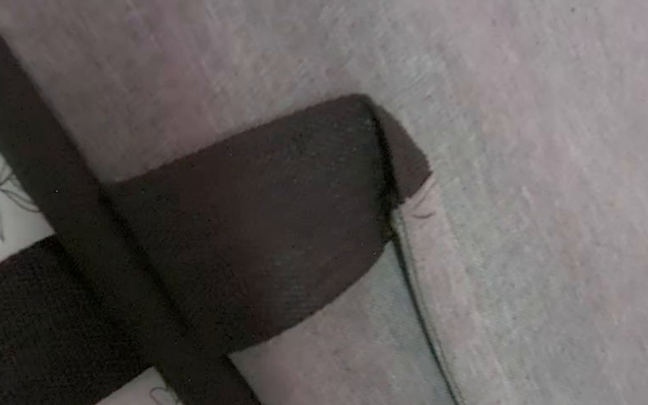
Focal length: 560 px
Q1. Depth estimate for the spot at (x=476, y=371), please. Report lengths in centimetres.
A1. 14.4 cm

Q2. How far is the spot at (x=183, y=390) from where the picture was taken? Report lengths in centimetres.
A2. 11.3 cm

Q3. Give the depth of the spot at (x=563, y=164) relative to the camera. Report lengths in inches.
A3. 7.3 in

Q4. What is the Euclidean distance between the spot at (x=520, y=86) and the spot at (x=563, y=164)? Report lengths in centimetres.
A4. 2.9 cm

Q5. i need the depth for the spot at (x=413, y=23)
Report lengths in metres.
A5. 0.141 m

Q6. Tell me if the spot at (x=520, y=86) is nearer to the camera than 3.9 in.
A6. No

